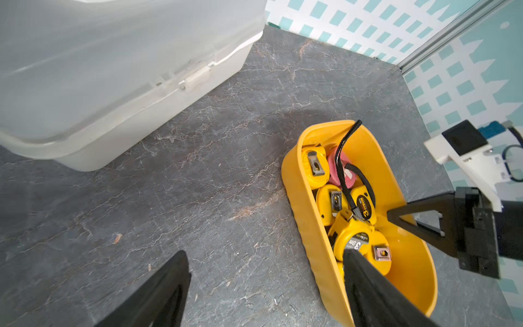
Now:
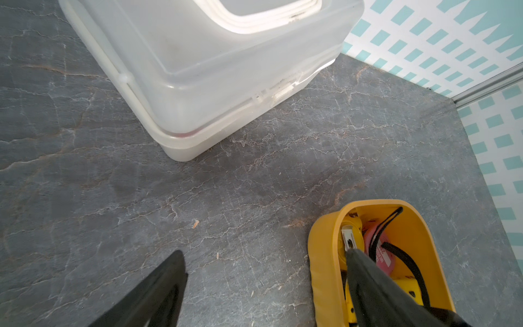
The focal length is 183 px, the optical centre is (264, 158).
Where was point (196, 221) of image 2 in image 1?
[118, 234]
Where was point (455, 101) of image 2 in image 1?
[401, 67]
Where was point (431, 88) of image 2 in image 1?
[378, 57]
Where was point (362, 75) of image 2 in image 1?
[306, 50]
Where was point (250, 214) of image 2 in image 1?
[187, 214]
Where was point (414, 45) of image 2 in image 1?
[353, 14]
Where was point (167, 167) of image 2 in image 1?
[73, 181]
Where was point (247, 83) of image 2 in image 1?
[125, 66]
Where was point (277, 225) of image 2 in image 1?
[220, 219]
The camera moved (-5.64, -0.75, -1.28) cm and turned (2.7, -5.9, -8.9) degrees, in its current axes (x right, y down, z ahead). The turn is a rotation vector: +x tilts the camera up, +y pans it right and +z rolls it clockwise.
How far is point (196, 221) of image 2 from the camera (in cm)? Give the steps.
Match in image 1: (118, 234)
Lens distortion: small
With the camera's turn undone = (118, 234) rotated by (-2.7, 5.9, 8.9) degrees = (135, 217)
Shift in x = 135 − 196 = -61 px
Pixels from centre = 135 − 264 = -129 px
Depth = (focal length × move right − pixels from centre × move ahead) ÷ shift = (183 × (-5.64) − (-129) × (-1.28)) ÷ (-61) = (-1032.12 − 165.12) ÷ (-61) = -1197.24 ÷ (-61) = 19.6 cm
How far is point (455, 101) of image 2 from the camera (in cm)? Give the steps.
Match in image 1: (401, 67)
Lens distortion: small, but non-square pixels can throw off triangulation
Depth ≈ 59.9 cm
